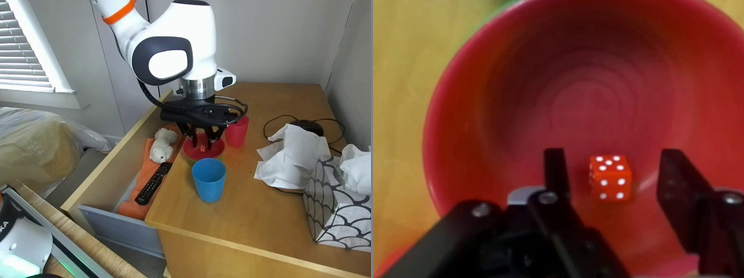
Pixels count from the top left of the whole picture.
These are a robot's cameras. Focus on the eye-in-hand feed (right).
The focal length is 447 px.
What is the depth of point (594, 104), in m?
0.190
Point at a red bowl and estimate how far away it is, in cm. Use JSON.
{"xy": [586, 59], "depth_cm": 18.2}
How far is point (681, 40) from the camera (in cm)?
16.3
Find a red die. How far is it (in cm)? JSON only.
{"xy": [611, 178], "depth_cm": 18.7}
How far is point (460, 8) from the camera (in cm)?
18.1
